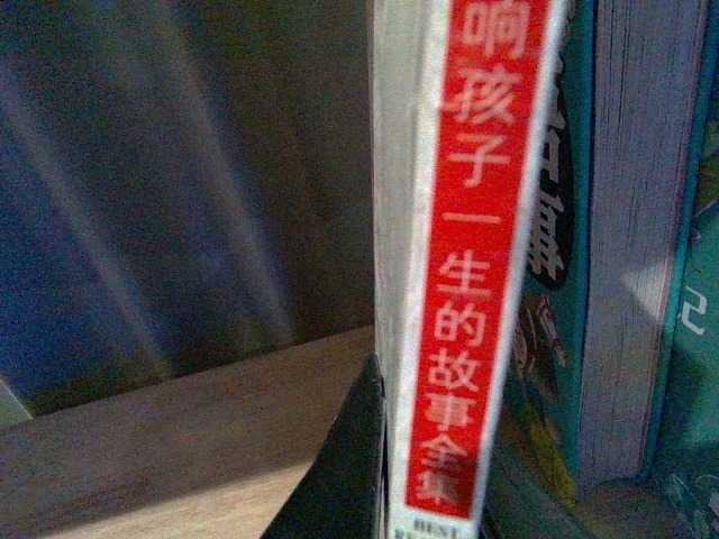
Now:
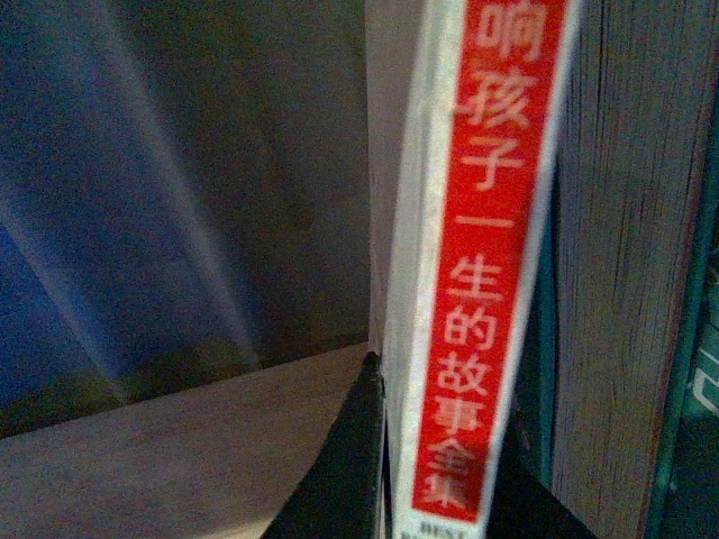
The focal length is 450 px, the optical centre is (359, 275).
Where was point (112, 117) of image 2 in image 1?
[170, 126]
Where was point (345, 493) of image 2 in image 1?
on the gripper
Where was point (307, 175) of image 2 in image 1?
[334, 176]
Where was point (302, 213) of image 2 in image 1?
[329, 210]
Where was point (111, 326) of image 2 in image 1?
[159, 311]
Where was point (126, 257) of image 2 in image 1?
[175, 249]
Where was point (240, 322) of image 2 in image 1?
[273, 307]
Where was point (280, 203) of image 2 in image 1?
[310, 201]
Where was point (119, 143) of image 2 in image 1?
[174, 149]
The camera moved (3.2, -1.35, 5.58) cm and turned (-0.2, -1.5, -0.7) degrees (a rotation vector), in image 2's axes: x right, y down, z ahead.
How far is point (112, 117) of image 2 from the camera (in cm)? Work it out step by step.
Match in image 1: (170, 126)
Lens distortion: small
Without the rotation = (170, 126) rotated by (0.2, 1.5, 0.7) degrees = (185, 124)
Disparity in x = 185 - 112 = 73 px
Pixels from centre = 185 - 359 = -174 px
Depth = (focal length * move right - pixels from centre * move ahead) / disparity = (450 * 3.2 - (-174) * 5.58) / 73 = (1440 - (-970.92)) / 73 = 2410.92 / 73 = 33.0 cm
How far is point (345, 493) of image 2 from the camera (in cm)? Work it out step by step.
Match in image 1: it moves with the camera, so can't triangulate
Depth ≈ 6.5 cm
